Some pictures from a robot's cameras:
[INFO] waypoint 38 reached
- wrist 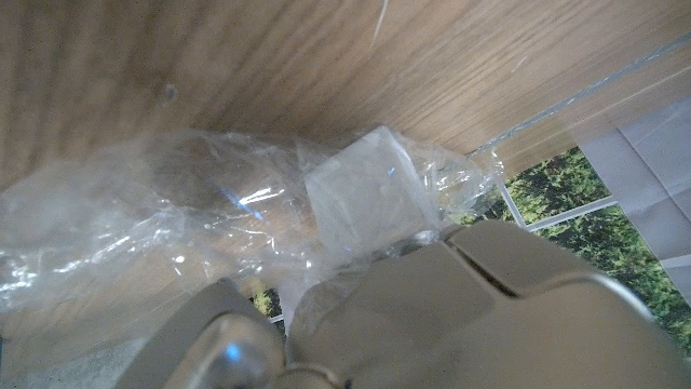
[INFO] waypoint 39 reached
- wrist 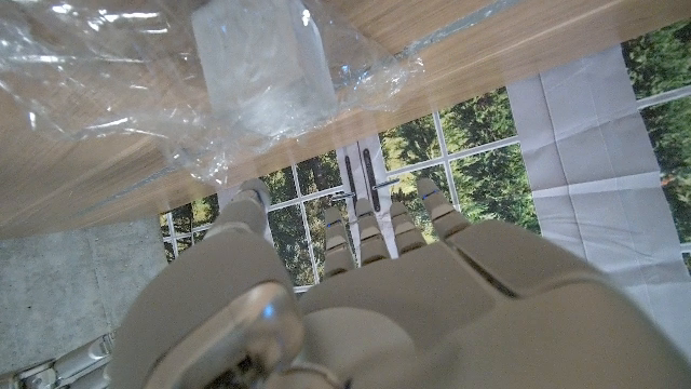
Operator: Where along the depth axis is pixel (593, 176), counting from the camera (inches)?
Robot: Around 14.7 inches.
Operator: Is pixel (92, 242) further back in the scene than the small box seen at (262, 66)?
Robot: Yes.
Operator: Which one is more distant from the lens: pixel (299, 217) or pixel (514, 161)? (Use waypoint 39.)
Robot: Pixel (299, 217).
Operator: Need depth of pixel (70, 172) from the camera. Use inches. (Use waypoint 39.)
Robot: Around 11.0 inches.
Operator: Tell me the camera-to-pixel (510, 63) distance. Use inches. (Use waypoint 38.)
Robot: Around 4.4 inches.
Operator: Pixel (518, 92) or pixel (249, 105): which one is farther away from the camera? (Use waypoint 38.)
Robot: Pixel (518, 92).
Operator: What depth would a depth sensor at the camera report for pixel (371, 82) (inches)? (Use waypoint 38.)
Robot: Around 3.6 inches.
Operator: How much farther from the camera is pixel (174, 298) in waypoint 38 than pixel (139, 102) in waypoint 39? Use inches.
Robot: 6.1 inches.
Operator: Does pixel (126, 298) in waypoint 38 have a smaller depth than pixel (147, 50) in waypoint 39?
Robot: No.
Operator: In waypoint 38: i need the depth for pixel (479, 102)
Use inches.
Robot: Around 5.4 inches.
